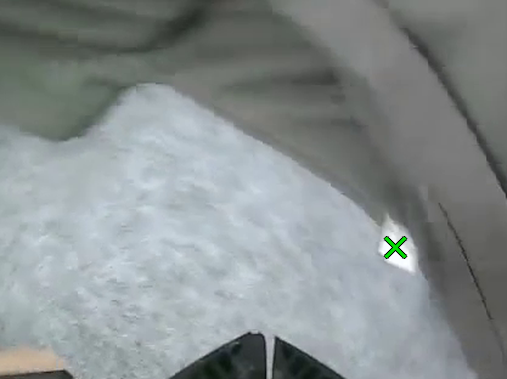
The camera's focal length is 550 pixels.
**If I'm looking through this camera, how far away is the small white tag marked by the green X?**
22.4cm.

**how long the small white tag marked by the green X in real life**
2.3cm.

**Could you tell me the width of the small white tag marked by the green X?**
1.5cm.

